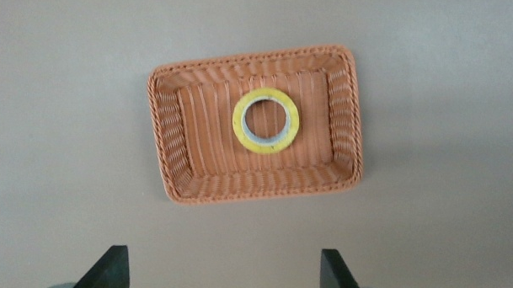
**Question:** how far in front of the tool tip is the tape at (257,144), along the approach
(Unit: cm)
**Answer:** 40.3

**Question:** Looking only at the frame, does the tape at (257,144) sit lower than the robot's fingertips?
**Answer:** no

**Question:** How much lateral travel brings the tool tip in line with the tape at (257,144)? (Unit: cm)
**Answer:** 2.9 to the right

